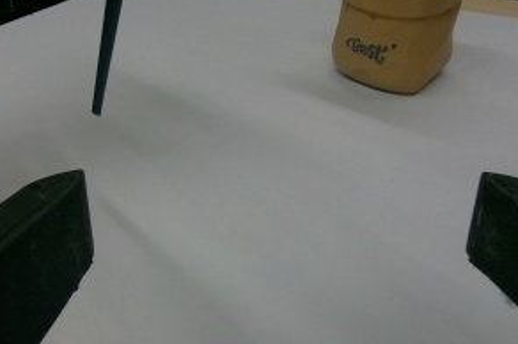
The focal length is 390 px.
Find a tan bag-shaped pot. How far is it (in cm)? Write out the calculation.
Pixel: (400, 11)
Edge pixels: (341, 7), (451, 29)
Size in pixels = sqrt((451 - 341)^2 + (29 - 7)^2) = 112 px
Physical size ≈ 7.3 cm
Depth = focal length * physical size / size in pixels = 390 * 7.3 / 112 = 25.4 cm
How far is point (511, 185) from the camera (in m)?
0.082
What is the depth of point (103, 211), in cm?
23.1
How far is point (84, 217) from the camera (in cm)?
8.4
